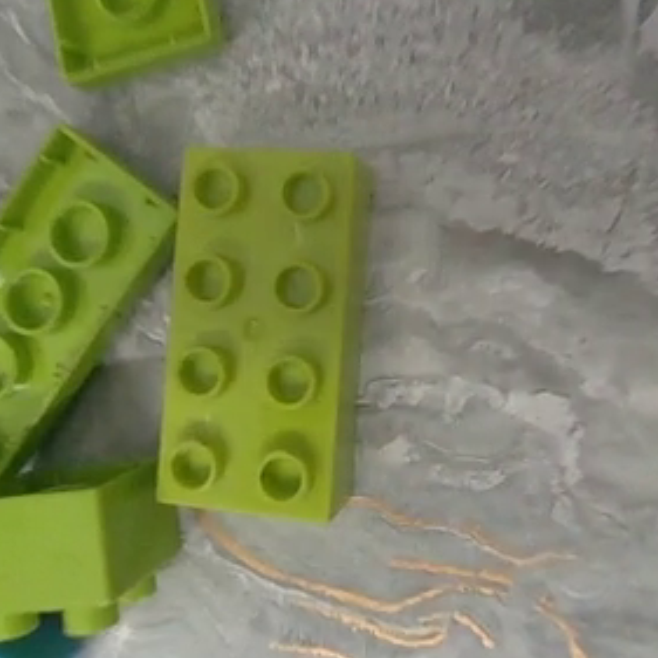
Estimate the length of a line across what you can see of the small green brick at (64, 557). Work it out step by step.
Actual size ≈ 2.6 cm
Opposite edges: (52, 487), (79, 637)
Apparent size = √((79 - 52)² + (637 - 487)²) = 152 px
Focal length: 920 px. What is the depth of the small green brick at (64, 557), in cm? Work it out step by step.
Depth = focal length × actual size / apparent size = 920 × 2.6 / 152 = 15.7 cm
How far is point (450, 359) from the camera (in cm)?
17.1
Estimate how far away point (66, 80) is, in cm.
17.7
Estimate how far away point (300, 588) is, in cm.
17.3
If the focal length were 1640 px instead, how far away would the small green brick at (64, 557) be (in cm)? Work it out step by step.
Depth = focal length × actual size / apparent size = 1640 × 2.6 / 152 = 28.1 cm
